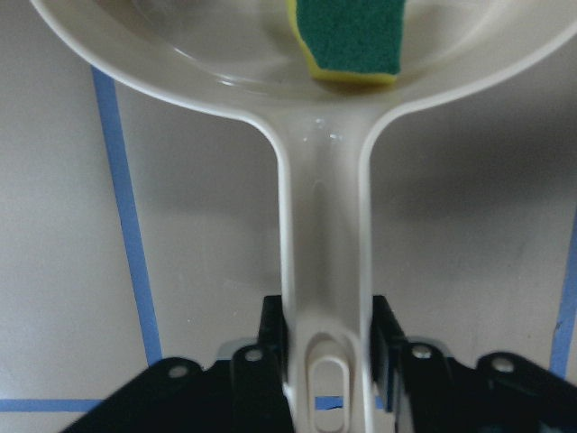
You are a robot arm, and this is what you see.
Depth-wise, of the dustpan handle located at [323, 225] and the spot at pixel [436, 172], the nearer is the dustpan handle located at [323, 225].
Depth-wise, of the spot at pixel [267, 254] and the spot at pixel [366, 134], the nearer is the spot at pixel [366, 134].
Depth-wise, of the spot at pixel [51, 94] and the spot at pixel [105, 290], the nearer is the spot at pixel [51, 94].
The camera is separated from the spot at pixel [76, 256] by 231 millimeters.
